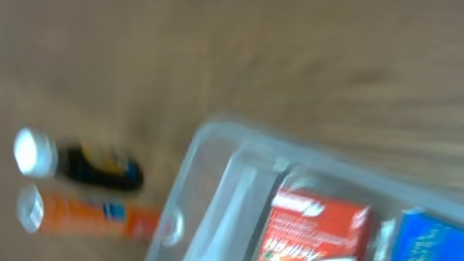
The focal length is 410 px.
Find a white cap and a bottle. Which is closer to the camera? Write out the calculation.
White cap: at (35, 147), depth ~ 33.0 cm
Bottle: at (95, 166), depth ~ 37.0 cm
Compare the depths: 33.0 < 37.0
Closer: white cap
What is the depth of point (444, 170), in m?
0.257
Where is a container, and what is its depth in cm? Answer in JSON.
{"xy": [242, 161], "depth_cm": 34.5}
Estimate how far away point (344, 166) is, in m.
0.294
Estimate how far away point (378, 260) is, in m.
0.267
